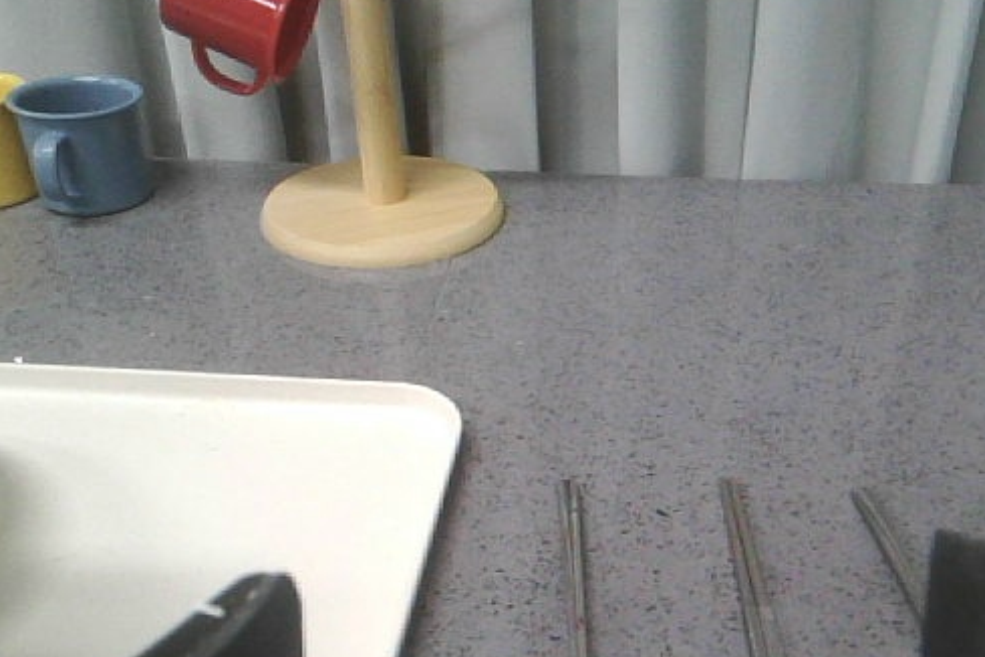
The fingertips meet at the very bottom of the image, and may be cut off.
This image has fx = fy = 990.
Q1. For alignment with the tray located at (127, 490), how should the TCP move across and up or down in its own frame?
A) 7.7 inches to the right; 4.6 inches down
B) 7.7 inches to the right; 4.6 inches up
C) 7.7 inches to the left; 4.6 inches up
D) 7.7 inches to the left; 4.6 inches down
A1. D

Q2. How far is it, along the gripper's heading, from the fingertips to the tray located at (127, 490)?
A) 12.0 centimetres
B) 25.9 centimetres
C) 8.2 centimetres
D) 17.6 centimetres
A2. B

